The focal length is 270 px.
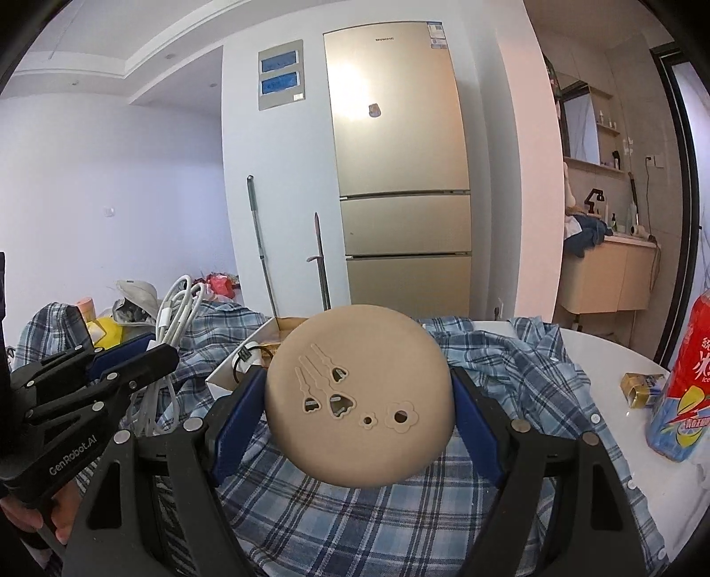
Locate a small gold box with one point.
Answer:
(640,389)

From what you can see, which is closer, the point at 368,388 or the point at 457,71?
the point at 368,388

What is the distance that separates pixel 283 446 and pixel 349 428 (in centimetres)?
2.9

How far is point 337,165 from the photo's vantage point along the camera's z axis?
100.3 cm

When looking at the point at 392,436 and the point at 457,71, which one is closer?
the point at 392,436

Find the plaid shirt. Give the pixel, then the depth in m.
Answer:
(510, 368), 0.278 m

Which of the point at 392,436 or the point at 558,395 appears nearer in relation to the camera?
the point at 392,436

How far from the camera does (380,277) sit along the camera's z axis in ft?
3.712

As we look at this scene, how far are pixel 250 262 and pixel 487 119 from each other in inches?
70.42

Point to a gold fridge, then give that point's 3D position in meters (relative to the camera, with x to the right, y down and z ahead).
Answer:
(399, 177), at (0.176, -0.460, 0.974)

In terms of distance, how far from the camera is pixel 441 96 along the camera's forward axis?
32.19 inches

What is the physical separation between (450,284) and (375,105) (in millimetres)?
794

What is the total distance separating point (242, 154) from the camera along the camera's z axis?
153.7 centimetres

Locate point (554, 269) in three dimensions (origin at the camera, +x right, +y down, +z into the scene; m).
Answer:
(0.941, -0.128, 1.025)

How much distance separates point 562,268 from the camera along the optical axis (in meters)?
1.075

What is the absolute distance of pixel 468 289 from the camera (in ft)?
3.503

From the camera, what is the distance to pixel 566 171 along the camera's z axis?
87.8 cm

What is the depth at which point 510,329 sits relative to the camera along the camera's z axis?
0.425 meters

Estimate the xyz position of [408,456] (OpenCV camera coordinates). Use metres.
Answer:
(0.020, 0.059, 0.086)

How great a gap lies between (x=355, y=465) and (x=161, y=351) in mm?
128
